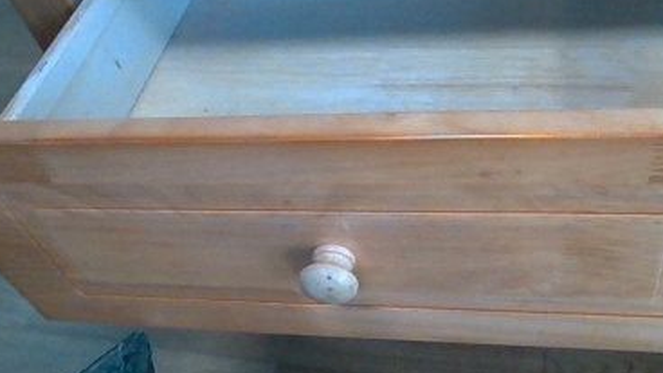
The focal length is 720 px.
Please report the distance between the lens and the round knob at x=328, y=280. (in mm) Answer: I'd say 291 mm.
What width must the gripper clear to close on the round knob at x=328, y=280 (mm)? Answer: 21 mm, roughly.
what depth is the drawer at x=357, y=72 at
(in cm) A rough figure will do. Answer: The depth is 45 cm.
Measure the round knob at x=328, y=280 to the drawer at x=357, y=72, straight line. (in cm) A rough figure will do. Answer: Approximately 19 cm.
